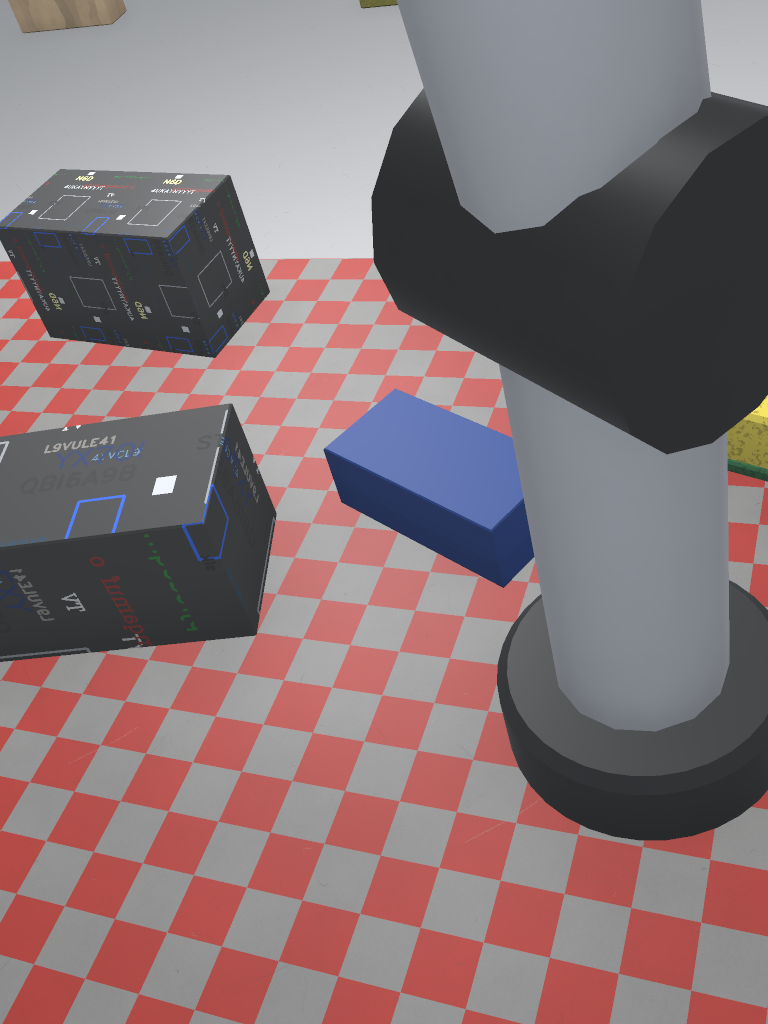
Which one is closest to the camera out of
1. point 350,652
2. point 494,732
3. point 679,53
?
point 679,53

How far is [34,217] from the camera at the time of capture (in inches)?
23.74

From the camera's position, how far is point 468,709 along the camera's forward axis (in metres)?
0.406

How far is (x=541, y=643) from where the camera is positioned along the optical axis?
1.234 feet

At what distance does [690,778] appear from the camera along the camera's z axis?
33.1 cm

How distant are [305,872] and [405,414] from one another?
0.198 meters

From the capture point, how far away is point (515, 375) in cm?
26.6

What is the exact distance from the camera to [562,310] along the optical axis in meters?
0.222

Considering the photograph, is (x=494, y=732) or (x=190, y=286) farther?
(x=190, y=286)

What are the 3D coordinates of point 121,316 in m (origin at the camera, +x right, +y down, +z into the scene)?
(-0.144, -0.107, 0.613)

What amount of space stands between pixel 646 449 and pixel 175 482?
218mm

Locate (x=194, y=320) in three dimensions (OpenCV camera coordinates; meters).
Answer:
(-0.100, -0.101, 0.589)

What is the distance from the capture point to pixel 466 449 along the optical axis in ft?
1.498

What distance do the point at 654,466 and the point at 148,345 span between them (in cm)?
41.1

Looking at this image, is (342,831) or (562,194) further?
(342,831)

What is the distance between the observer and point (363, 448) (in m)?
0.471

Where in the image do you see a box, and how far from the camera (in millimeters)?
(137, 259), 574 millimeters

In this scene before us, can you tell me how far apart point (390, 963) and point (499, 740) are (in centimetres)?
8.6
